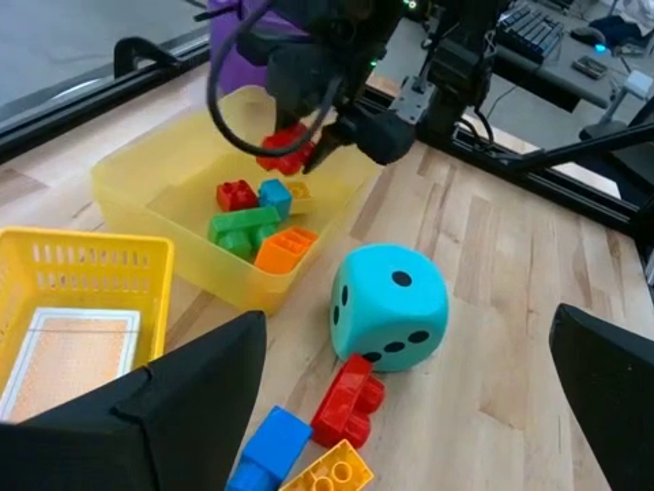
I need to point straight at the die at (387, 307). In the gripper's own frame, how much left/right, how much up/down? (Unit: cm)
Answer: 0.3 cm to the right, 9.6 cm down
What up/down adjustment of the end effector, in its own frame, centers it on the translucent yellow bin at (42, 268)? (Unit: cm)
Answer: 6.5 cm down
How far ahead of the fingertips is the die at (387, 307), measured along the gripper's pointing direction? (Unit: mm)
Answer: 196 mm
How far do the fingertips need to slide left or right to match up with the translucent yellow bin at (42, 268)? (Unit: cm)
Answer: 24.7 cm to the left
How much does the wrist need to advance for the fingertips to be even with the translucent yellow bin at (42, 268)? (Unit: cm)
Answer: 19.6 cm
